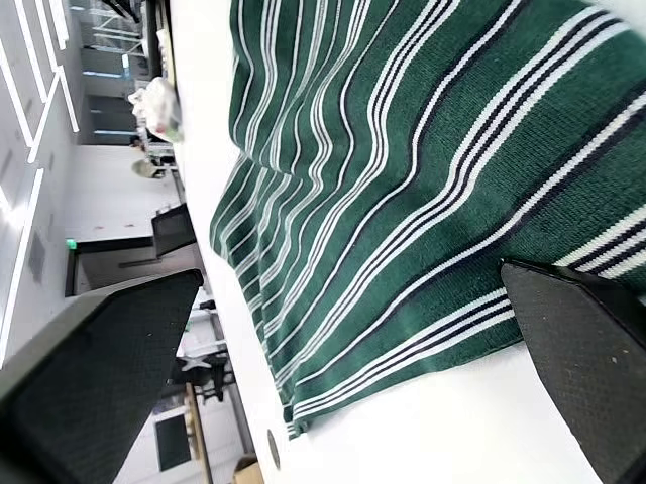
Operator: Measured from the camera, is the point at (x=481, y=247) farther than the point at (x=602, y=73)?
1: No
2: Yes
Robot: 2
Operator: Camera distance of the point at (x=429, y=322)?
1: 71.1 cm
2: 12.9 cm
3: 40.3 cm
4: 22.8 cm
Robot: 2
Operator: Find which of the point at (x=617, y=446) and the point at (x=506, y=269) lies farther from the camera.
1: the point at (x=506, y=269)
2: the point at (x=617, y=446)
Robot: 1
